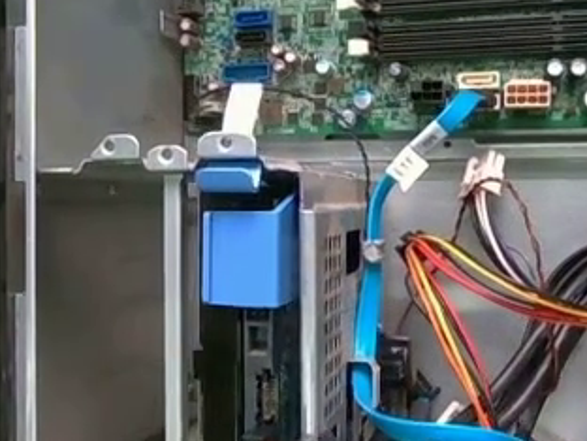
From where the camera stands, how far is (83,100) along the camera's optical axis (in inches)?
11.07

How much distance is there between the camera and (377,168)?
0.338 metres

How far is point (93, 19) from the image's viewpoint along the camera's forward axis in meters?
0.286

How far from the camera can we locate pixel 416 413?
341 millimetres

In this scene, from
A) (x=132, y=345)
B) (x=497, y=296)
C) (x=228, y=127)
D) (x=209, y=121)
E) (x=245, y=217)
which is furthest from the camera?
(x=209, y=121)

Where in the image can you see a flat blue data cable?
[367,302]

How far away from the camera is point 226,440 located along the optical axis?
8.28 inches

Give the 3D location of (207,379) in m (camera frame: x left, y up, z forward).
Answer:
(0.024, -0.045, 0.212)

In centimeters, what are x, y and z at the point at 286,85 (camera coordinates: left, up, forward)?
(0.3, 6.2, 34.1)

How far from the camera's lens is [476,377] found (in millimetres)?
267

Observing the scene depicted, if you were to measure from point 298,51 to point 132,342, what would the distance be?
14.8cm

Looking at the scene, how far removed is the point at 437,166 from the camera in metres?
0.335

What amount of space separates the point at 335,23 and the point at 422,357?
15.7 centimetres

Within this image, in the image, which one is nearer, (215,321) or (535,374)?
(215,321)

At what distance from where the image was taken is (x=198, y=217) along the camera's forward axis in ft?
0.688

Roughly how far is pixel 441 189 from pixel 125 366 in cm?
15.7

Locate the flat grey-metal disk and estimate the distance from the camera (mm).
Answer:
[258,389], 208 mm

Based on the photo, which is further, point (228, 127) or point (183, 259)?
point (228, 127)

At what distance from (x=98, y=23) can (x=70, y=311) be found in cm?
11.2
